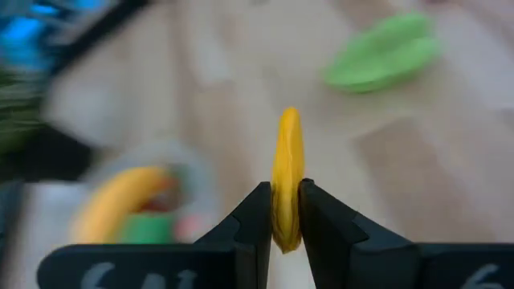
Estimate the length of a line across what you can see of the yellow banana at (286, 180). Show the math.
True size ~ 1.1 cm
Endpoints: (271, 179), (299, 181)
Size in the image = sqrt((299 - 271)**2 + (181 - 179)**2) = 28 px
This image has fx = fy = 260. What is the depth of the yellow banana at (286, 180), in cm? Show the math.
Distance from the camera = focal length * true size / size in the image = 260 * 1.1 / 28 = 10.2 cm
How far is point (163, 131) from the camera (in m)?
0.318
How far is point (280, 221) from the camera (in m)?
0.095
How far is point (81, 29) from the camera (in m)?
0.545
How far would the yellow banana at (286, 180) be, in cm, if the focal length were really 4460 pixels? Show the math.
Distance from the camera = focal length * true size / size in the image = 4460 * 1.1 / 28 = 175.2 cm
